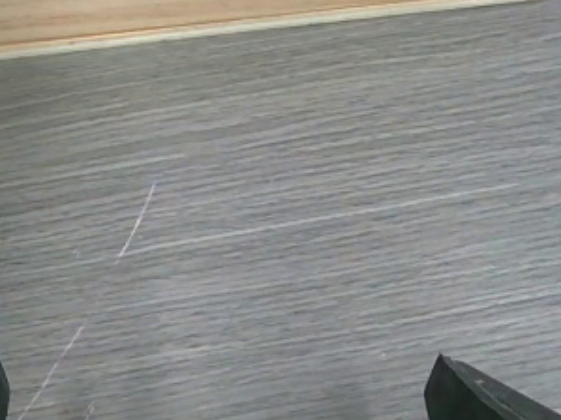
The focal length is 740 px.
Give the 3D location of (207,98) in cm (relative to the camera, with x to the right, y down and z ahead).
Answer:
(-2.5, -3.7, 25.2)

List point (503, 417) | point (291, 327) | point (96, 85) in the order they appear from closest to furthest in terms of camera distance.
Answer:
point (503, 417) < point (291, 327) < point (96, 85)

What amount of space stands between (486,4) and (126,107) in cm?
13.5

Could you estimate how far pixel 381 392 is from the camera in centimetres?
19.7

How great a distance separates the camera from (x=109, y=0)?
0.821 feet

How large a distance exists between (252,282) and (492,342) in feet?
0.227

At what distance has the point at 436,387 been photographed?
0.483ft

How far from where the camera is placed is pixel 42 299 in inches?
8.22

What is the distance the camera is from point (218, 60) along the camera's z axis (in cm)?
26.2

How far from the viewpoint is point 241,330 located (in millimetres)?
206

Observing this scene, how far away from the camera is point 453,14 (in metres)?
0.277

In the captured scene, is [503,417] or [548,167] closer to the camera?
[503,417]

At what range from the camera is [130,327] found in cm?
20.5

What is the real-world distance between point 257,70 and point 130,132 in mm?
50

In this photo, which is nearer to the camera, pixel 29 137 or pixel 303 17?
pixel 29 137

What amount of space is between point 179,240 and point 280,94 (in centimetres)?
6.5

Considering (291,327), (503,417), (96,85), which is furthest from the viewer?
(96,85)

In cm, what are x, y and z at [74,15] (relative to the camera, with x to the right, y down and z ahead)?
(-7.0, -6.5, 25.3)

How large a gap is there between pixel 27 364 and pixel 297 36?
0.147m

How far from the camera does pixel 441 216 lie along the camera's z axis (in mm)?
229

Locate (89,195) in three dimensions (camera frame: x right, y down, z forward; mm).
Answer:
(-60, -4, 229)

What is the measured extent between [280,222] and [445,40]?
95mm

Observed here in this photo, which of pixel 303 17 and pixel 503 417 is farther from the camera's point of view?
pixel 303 17
